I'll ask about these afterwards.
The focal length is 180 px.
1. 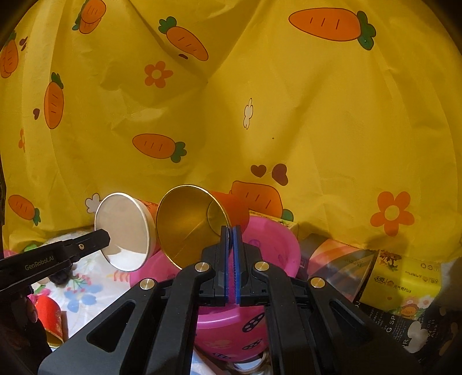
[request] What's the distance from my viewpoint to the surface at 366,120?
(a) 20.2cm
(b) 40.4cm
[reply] a
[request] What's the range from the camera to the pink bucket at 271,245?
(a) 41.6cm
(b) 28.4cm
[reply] b
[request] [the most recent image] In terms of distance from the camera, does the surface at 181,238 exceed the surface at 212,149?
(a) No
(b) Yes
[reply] a
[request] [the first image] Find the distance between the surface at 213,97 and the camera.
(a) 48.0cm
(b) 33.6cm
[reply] a
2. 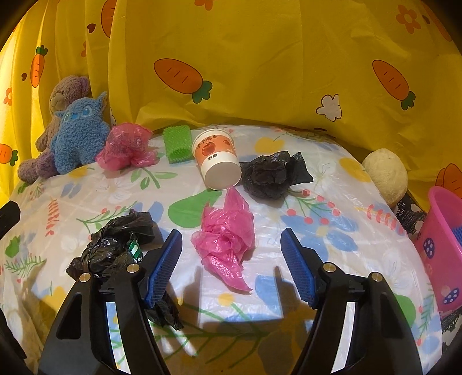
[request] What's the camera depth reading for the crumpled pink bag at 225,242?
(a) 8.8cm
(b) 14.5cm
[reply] b
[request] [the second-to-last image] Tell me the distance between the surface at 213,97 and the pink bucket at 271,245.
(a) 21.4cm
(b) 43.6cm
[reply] b
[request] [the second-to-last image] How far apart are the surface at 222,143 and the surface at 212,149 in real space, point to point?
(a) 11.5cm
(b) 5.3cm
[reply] b
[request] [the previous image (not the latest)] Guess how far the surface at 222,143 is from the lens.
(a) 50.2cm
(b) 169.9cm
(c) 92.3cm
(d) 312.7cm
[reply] a
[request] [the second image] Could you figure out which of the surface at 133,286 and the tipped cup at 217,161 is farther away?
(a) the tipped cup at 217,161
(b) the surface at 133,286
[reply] a
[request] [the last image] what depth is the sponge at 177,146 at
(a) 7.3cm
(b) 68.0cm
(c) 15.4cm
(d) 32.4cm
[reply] d
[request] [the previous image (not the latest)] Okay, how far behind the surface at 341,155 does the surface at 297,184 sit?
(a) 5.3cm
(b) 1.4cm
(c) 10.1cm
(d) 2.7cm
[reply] c
